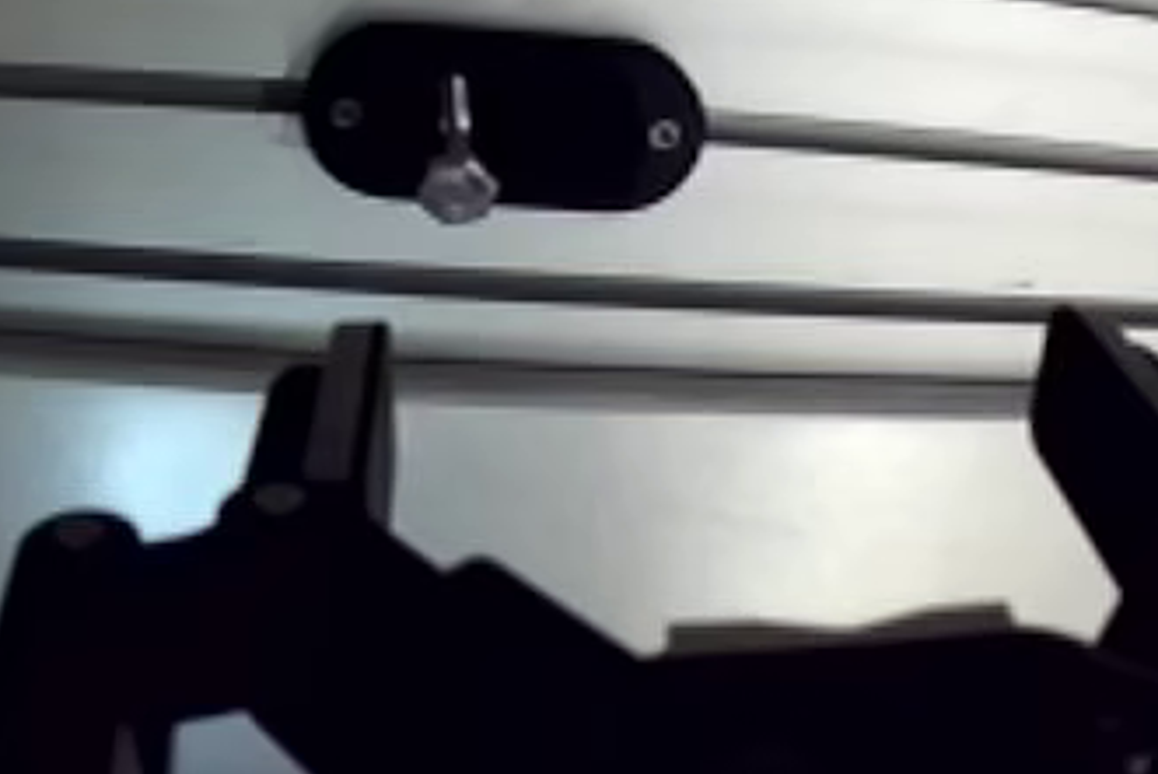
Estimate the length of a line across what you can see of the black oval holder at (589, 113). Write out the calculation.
Real size ≈ 10.3 cm
Opposite edges: (306, 103), (704, 131)
Size in the image = √((704 − 306)² + (131 − 103)²) = 399 px
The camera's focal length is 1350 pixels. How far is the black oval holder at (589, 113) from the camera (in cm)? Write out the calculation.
Depth = focal length × real size / size in the image = 1350 × 10.3 / 399 = 34.8 cm
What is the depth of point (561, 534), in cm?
39.1
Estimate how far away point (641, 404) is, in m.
0.379
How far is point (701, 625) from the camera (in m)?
0.408
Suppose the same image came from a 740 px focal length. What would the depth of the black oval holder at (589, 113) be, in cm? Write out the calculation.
Depth = focal length × real size / size in the image = 740 × 10.3 / 399 = 19.1 cm
